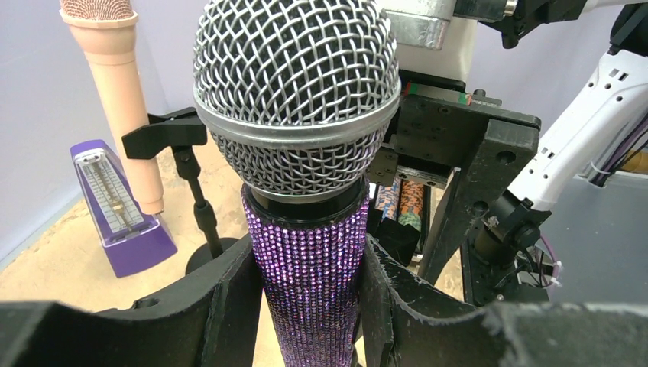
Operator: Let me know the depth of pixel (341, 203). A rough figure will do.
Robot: about 9 cm
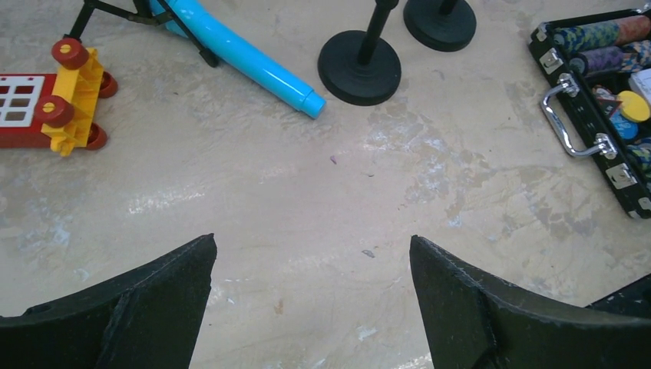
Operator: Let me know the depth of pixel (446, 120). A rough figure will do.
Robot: about 43 cm
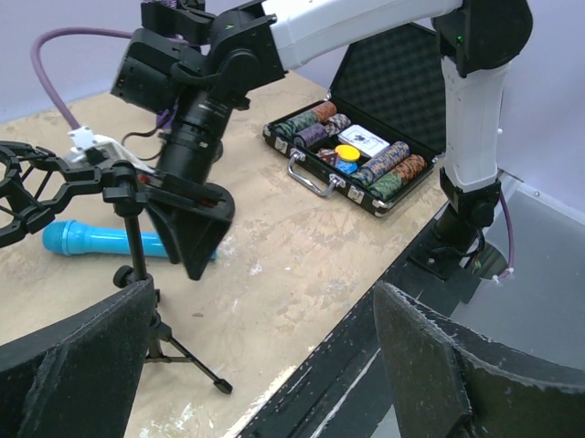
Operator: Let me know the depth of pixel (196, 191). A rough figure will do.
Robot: about 39 cm
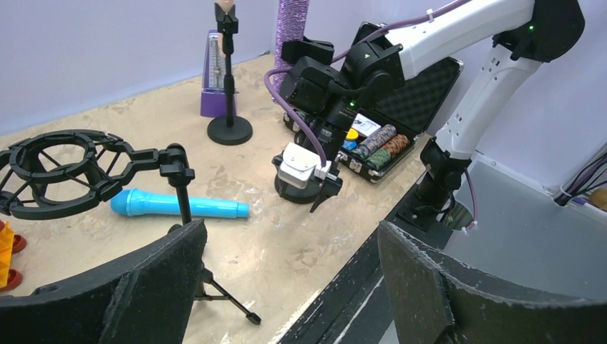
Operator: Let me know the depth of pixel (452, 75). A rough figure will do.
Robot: about 75 cm
